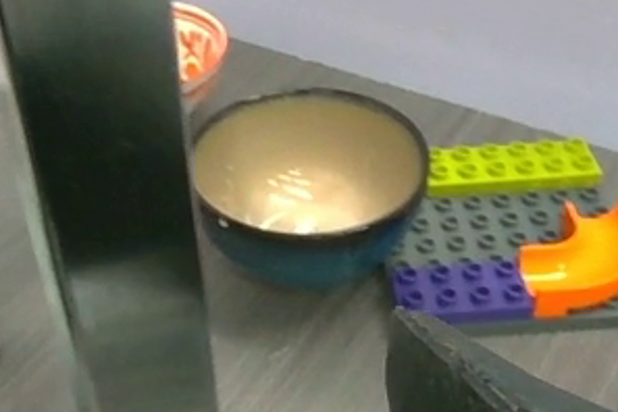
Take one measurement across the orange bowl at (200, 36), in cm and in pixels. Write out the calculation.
True size ≈ 6.1 cm
Edge pixels: (199, 9), (205, 97)
Size in pixels = √((205 − 199)² + (97 − 9)²) = 88 px
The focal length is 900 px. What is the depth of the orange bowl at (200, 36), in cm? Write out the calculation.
Distance = focal length × true size ÷ size in pixels = 900 × 6.1 ÷ 88 = 62.4 cm
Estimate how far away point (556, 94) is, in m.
0.57
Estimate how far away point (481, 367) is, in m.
0.11
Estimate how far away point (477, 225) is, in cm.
48.0
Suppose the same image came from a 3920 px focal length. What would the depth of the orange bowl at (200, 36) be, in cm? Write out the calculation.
Distance = focal length × true size ÷ size in pixels = 3920 × 6.1 ÷ 88 = 271.7 cm
